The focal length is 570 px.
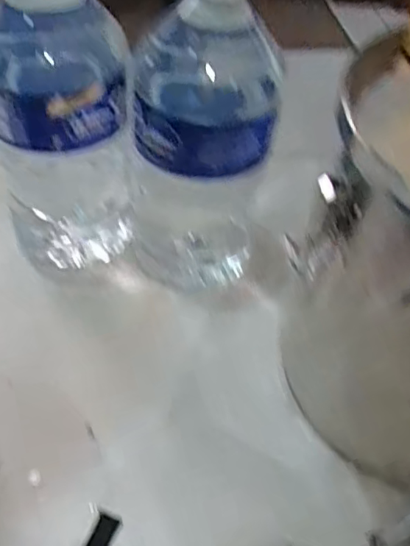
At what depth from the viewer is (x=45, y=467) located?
60.0 cm

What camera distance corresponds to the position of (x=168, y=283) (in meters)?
0.779

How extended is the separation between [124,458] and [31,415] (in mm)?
115

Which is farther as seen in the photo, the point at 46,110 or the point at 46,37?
the point at 46,37

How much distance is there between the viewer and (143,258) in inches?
31.04

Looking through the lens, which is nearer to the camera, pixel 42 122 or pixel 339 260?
pixel 339 260

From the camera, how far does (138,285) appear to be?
0.775 metres

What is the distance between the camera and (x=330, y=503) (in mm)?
604

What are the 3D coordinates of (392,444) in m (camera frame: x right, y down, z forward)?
(0.199, 0.183, 0.623)

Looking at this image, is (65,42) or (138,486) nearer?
(138,486)

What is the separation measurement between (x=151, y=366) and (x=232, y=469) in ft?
0.512

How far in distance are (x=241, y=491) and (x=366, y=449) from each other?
14.8 cm

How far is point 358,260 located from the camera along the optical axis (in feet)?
1.771

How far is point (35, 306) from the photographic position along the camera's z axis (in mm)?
746

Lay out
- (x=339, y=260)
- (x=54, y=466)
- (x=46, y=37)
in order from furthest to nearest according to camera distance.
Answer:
1. (x=46, y=37)
2. (x=54, y=466)
3. (x=339, y=260)

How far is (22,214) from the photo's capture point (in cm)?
77.9

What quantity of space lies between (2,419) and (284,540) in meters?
0.325

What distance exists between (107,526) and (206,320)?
0.280m

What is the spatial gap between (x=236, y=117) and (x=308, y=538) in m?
0.435

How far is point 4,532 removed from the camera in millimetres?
558

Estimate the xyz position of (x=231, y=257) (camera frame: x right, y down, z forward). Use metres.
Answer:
(0.035, -0.020, 0.771)

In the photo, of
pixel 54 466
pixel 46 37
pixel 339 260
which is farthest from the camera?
pixel 46 37

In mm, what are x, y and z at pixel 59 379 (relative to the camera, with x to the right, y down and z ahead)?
(-172, 126, 669)
